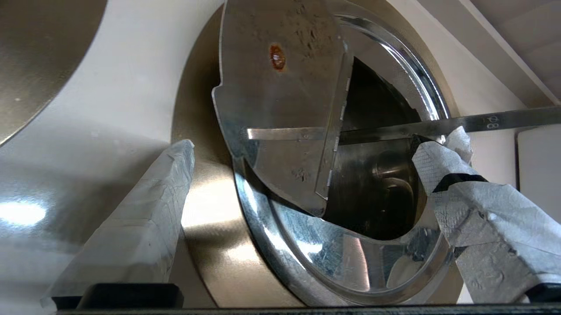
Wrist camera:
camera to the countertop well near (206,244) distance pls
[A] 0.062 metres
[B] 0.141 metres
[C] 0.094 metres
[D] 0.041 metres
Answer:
B
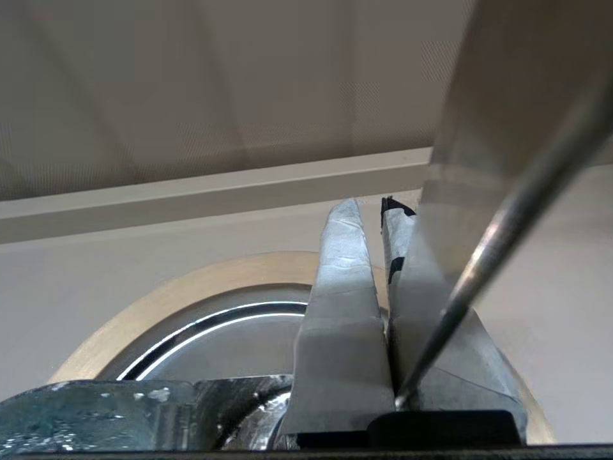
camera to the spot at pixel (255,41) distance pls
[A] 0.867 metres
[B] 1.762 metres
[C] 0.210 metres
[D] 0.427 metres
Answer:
C
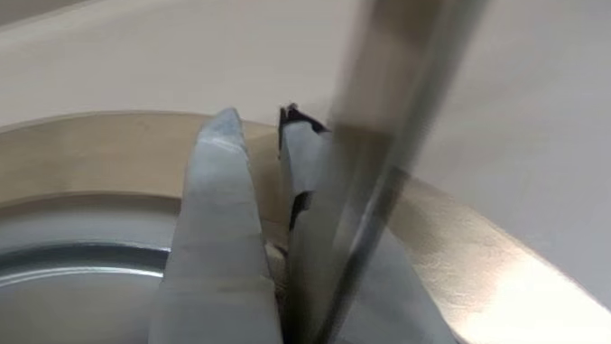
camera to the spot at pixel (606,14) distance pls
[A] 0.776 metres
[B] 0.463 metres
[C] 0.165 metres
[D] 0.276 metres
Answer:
C
